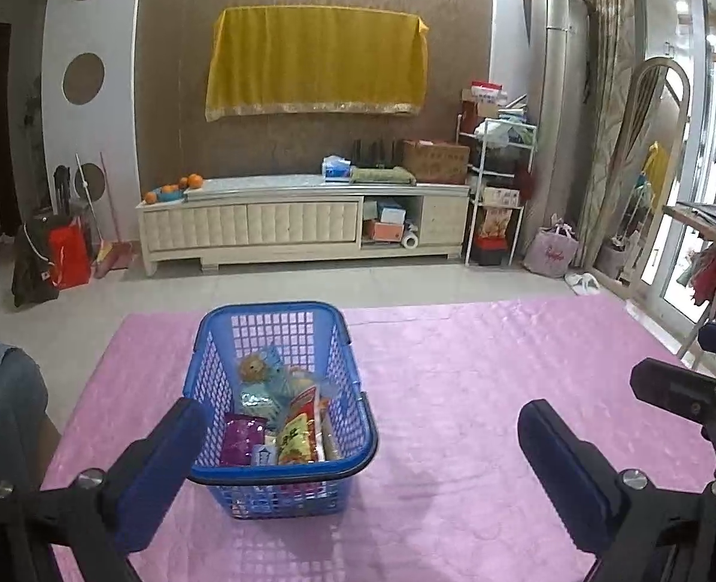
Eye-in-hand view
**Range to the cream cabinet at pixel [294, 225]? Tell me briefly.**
Roughly 5.8 ft from the viewpoint.

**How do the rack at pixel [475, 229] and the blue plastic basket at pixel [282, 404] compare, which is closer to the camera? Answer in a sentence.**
That's the blue plastic basket.

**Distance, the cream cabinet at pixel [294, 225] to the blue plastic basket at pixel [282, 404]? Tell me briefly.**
Around 4.7 ft.

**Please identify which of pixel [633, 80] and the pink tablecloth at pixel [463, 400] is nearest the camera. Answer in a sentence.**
It looks like the pink tablecloth at pixel [463, 400] is nearer.

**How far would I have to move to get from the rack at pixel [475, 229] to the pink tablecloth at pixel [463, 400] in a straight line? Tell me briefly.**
Close to 5.2 ft.

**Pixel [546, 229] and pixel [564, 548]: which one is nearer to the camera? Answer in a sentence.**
Pretty sure it's pixel [564, 548].

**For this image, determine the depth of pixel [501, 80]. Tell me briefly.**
About 6.2 ft.

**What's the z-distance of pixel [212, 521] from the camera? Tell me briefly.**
Somewhere near 1.0 ft.

